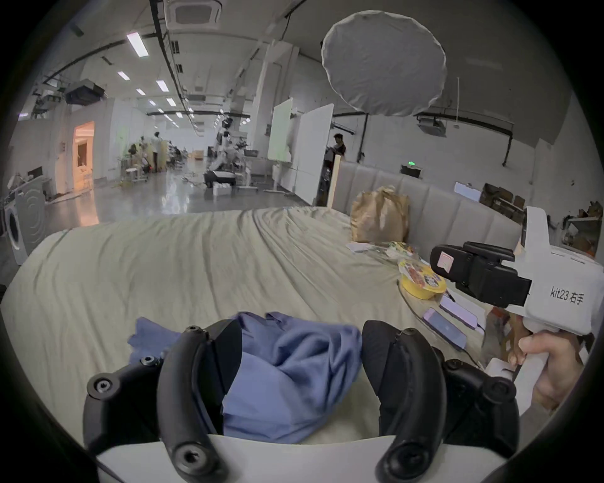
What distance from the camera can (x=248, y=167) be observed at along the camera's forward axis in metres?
3.853

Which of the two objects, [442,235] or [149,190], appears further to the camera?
[149,190]

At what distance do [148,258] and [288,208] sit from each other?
0.841m

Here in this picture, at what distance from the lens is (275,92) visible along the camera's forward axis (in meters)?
4.429

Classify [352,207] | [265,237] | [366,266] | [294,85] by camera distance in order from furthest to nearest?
[294,85] → [352,207] → [265,237] → [366,266]

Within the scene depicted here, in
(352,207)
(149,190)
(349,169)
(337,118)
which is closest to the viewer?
(352,207)

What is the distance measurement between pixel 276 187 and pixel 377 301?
378.3 centimetres

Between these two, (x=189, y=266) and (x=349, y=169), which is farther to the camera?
(x=349, y=169)

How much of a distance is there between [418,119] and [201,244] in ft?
23.887

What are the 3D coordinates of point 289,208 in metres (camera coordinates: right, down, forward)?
(-0.081, -0.207, 1.102)

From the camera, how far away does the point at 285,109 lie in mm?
3257

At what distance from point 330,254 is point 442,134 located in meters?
7.177

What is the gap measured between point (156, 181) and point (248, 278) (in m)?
5.292

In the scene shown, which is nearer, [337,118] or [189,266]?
[189,266]

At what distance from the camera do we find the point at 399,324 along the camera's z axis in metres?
0.378

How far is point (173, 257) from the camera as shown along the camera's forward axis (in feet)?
1.500

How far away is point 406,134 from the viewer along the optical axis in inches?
219.30

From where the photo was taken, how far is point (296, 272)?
52.1cm

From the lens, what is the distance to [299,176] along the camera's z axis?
336.9cm

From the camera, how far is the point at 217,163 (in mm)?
3346

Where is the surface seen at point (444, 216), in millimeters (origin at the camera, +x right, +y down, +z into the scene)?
(625, -113, 619)

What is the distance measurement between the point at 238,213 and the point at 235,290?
579 mm

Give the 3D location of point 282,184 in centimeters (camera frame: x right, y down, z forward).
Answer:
(-47.2, -138.6, 416.2)
